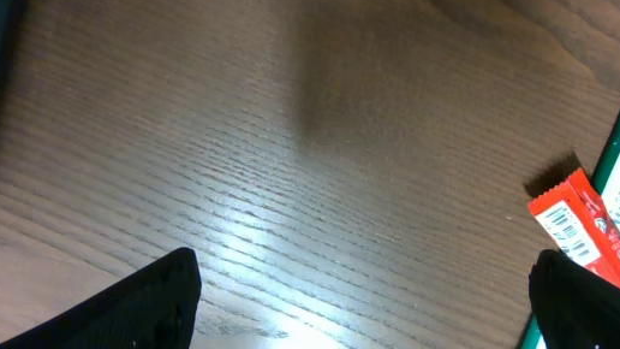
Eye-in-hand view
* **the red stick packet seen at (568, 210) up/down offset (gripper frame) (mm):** down: 45
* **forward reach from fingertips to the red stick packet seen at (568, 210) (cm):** 8.3
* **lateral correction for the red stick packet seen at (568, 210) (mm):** right: 101
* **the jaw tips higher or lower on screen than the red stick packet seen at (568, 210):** lower
